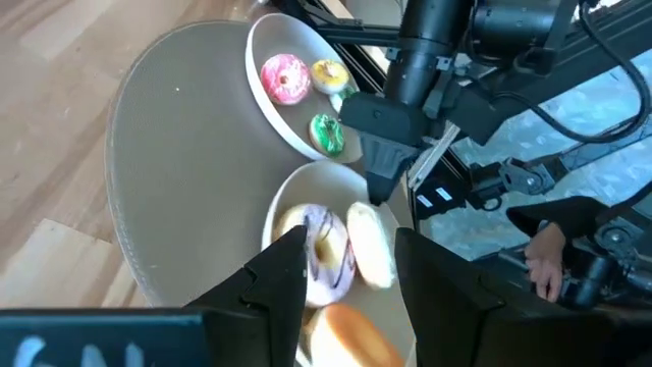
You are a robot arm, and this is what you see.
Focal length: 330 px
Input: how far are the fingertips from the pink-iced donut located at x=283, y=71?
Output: 29cm.
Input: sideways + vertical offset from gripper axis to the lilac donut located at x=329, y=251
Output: Left: 1cm, down: 9cm.
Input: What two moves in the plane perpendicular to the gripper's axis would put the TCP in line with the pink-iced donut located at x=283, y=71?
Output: Left: 6cm, up: 5cm.
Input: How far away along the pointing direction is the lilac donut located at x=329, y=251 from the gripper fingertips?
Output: 15cm.
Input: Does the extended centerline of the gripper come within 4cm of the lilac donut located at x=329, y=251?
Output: No.
